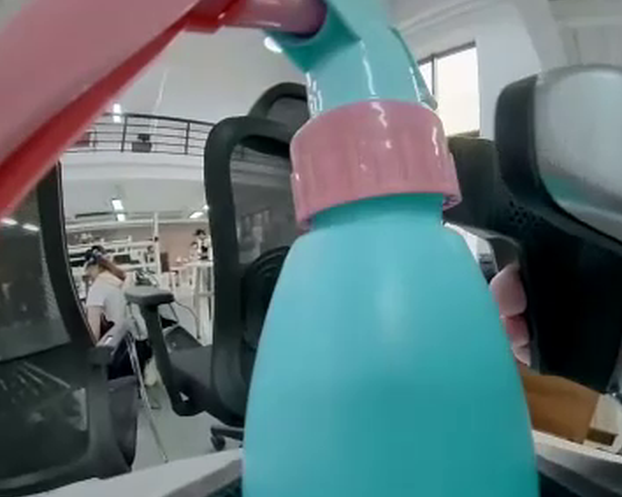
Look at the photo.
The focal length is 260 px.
From the viewpoint of this photo, the spray bottle located at (387, 450) is 0.044 m away.
Between the spot at pixel (202, 118) and the spot at pixel (498, 487), the object deeper in the scene is the spot at pixel (202, 118).
From the spot at pixel (498, 487) to the spray bottle located at (387, 450) it is 0.032 m.
Looking at the spot at pixel (278, 95) and the spot at pixel (187, 218), the camera sits closer to the spot at pixel (278, 95).
The depth at the spot at pixel (183, 148) is 5.135 m.
The distance between the lens and the spot at pixel (229, 468) is 0.071 m.
